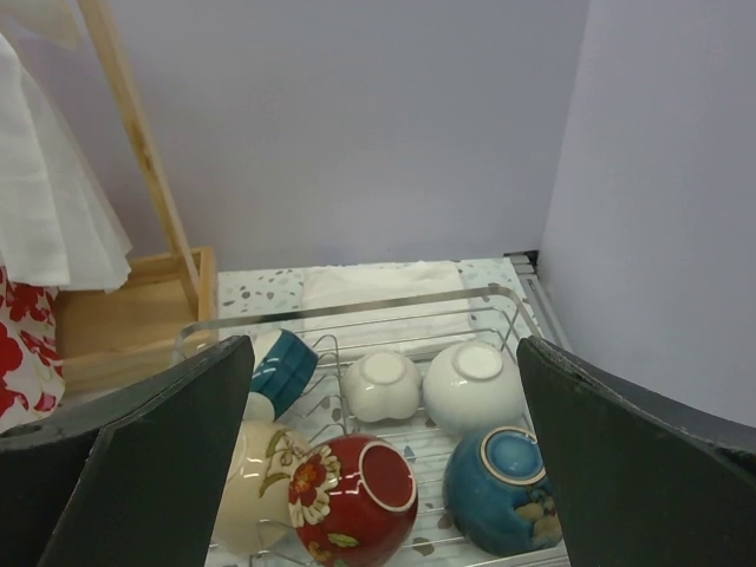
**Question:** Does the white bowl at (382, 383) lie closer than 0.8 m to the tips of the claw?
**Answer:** yes

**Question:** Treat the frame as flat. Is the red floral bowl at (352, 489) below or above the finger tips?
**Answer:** below

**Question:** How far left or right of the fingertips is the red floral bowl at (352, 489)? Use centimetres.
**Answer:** left: 2.5 cm

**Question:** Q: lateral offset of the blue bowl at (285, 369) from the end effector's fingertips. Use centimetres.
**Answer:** left: 10.1 cm

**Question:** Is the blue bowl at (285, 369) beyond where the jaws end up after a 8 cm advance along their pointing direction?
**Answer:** yes

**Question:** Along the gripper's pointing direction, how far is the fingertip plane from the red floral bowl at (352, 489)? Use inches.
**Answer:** 1.1 in

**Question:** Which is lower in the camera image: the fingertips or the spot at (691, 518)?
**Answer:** the spot at (691, 518)

